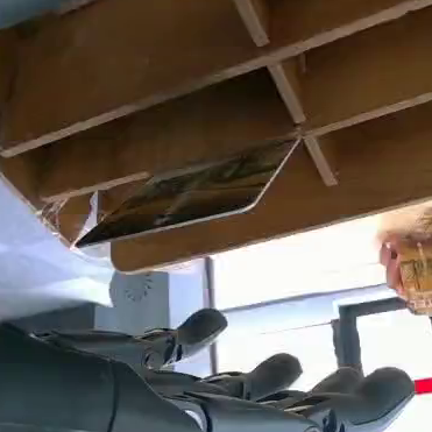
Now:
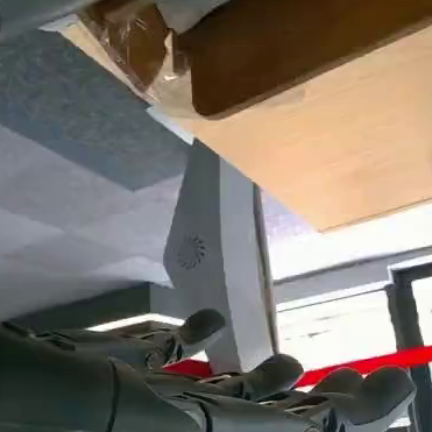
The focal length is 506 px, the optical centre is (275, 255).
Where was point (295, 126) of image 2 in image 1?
hidden
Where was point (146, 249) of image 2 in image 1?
[93, 272]
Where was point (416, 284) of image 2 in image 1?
[360, 320]
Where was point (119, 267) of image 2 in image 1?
[65, 285]
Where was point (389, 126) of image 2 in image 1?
hidden
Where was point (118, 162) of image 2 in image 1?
hidden
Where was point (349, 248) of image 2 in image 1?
[299, 281]
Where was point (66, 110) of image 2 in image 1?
hidden
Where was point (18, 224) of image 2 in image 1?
out of view
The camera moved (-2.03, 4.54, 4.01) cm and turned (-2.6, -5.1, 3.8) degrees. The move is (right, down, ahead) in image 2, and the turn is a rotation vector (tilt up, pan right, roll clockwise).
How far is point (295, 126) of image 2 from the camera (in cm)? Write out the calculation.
In image 1: hidden, so can't triangulate
Depth by eye ≈ 42.5 cm
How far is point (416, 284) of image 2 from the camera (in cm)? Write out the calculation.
In image 1: (360, 320)
Lens distortion: small
Without the rotation = (360, 320) rotated by (2.6, 5.1, -3.8) degrees = (410, 290)
Parallax in x = 410 − 416 = -6 px, too small to triangulate
Depth by eye ≈ 354.5 cm
